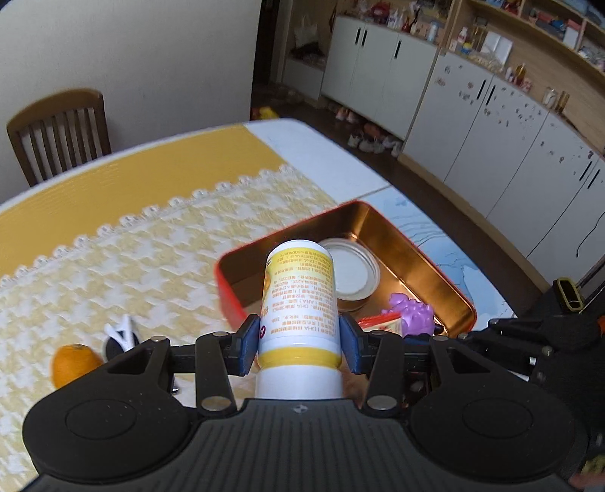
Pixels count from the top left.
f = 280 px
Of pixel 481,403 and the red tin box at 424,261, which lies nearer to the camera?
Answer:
Pixel 481,403
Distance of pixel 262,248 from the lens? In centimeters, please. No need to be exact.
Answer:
About 26 cm
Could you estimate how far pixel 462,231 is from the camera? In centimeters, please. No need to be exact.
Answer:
About 161 cm
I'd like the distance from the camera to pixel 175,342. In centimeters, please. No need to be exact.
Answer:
About 23 cm
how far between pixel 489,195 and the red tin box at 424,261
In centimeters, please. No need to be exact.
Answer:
About 171 cm
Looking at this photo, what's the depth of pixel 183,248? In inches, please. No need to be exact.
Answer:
About 12 in
